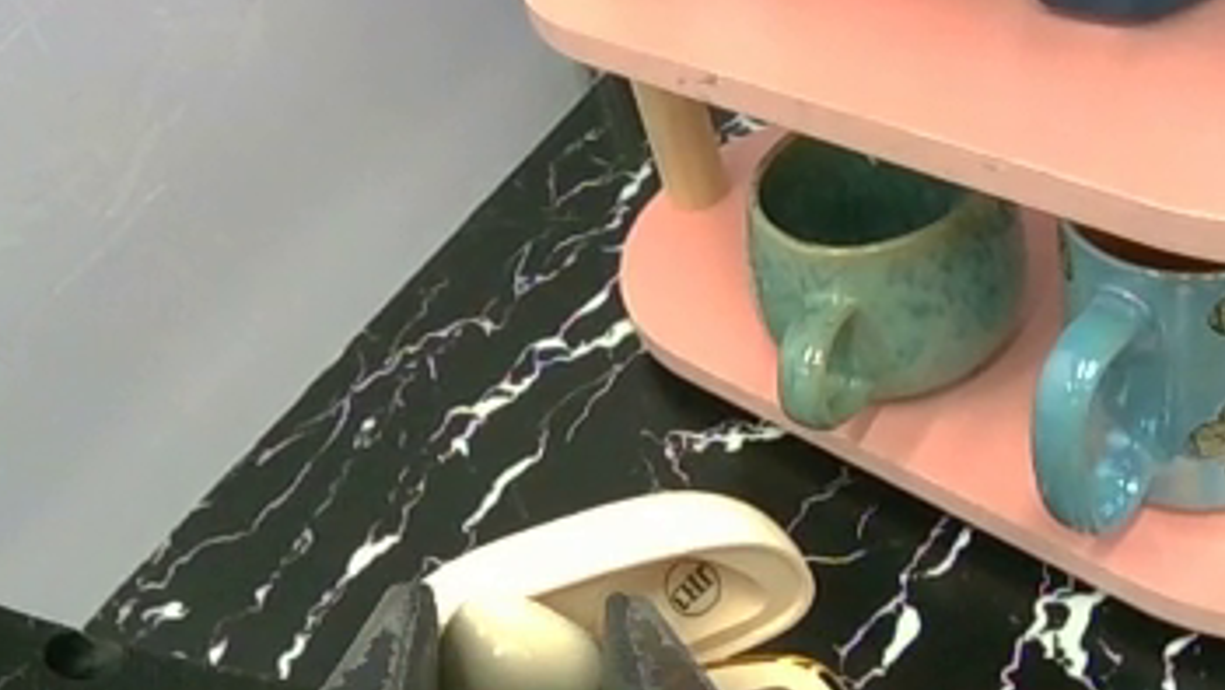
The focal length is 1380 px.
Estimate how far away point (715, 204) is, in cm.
66.5
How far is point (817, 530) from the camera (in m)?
0.555
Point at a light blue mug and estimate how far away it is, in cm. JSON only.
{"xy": [1191, 373], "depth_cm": 41.6}
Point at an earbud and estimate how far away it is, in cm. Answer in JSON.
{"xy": [519, 663], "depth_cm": 14.2}
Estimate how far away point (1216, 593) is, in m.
0.449
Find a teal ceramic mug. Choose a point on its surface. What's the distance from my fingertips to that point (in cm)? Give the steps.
Where the fingertips would meet: pixel (522, 628), depth ≈ 14.9 cm
Teal ceramic mug: pixel (887, 267), depth ≈ 48.5 cm
Ahead = object depth - fingertip depth = 48.5 - 14.9 = 33.6 cm
Right of the fingertips ≈ 12.5 cm
Down from the fingertips ≈ -8.3 cm
Straight-line distance = sqrt(ahead^2 + right^2 + down^2) = sqrt(33.6^2 + 12.5^2 + (-8.3)^2) = 36.8 cm
